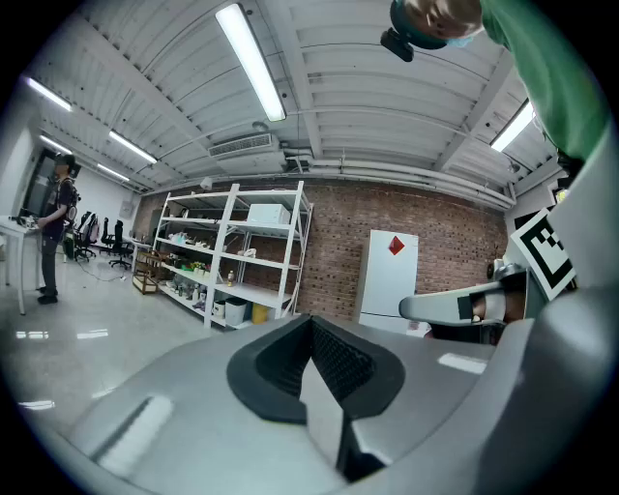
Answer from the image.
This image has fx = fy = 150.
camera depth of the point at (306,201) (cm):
190.1
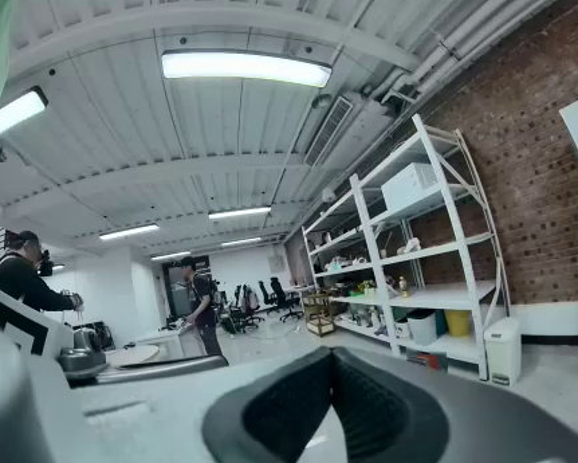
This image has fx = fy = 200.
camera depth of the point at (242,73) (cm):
127.6
